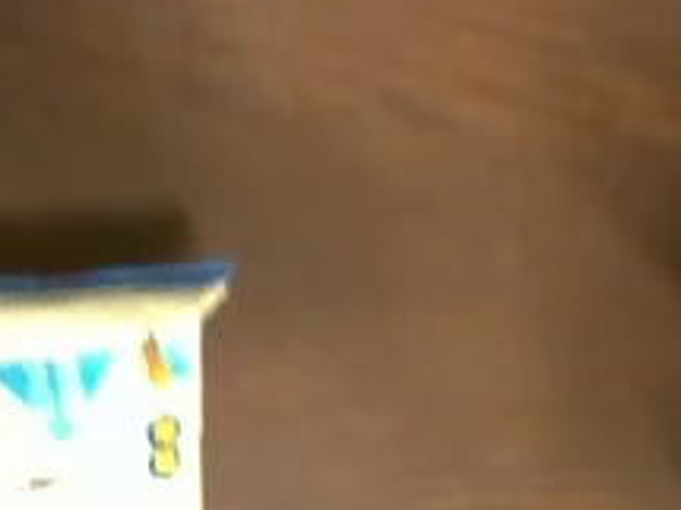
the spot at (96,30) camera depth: 0.392 metres
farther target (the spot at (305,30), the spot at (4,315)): the spot at (305,30)
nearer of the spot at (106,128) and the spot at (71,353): the spot at (71,353)
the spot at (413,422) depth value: 0.389 metres
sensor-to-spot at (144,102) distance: 0.390 metres
